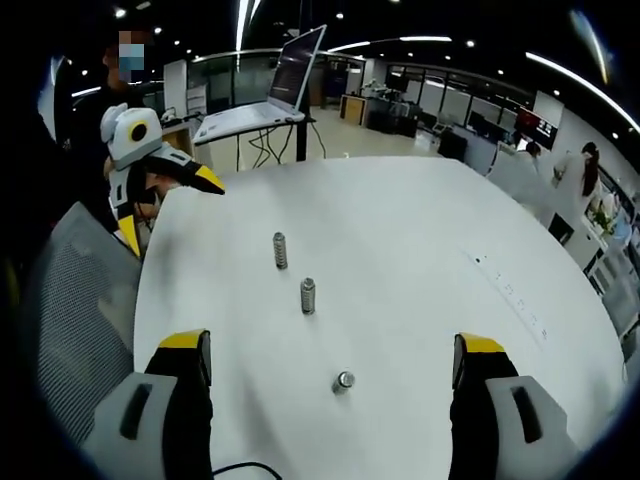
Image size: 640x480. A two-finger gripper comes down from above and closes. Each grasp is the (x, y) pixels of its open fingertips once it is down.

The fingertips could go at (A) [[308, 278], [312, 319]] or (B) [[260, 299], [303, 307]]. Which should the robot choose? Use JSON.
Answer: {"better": "A", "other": "finger_hits_object"}

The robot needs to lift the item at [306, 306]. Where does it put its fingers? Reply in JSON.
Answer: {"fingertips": [[287, 293], [329, 301]]}

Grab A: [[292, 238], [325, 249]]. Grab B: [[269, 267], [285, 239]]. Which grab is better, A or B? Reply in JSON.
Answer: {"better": "B", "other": "misses"}

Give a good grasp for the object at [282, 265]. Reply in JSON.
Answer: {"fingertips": [[266, 254], [294, 251]]}

